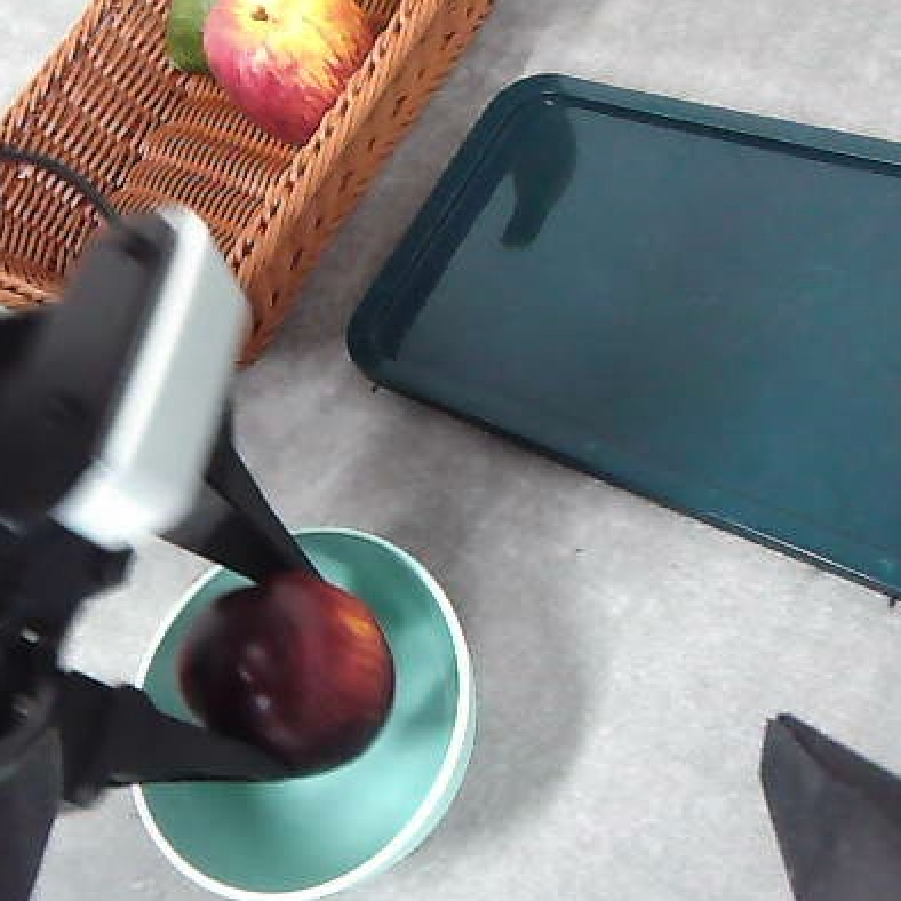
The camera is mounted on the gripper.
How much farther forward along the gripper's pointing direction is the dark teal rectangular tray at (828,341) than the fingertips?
10.2 in
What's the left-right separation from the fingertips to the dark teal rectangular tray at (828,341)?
5.8 in to the right
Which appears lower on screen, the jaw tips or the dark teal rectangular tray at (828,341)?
the jaw tips
